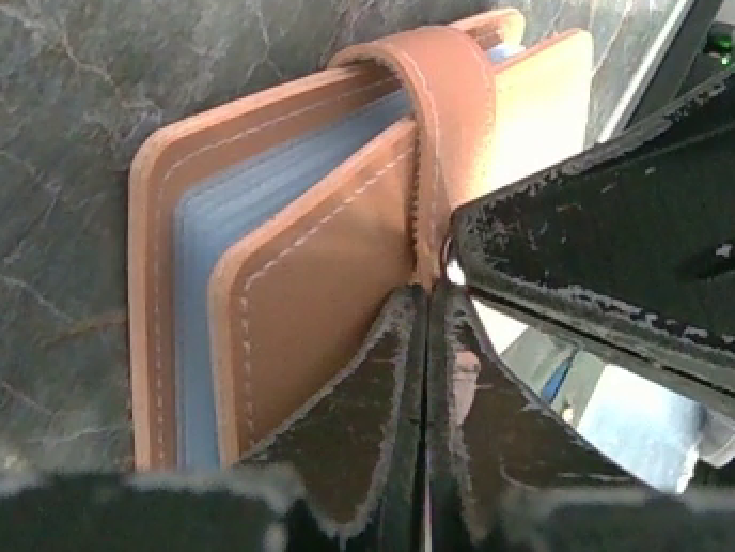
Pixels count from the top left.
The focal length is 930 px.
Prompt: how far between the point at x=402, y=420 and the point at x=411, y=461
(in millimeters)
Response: 7 millimeters

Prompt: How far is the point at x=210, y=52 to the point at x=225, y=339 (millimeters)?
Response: 39 millimeters

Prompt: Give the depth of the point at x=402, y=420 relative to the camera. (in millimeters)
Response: 92 millimeters

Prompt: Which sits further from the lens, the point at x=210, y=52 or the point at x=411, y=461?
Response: the point at x=210, y=52

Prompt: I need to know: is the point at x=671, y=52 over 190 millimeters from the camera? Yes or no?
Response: yes

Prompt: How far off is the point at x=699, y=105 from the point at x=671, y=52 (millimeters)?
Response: 220 millimeters

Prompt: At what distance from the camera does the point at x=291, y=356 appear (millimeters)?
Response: 117 millimeters

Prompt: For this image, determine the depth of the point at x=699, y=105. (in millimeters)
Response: 123 millimeters

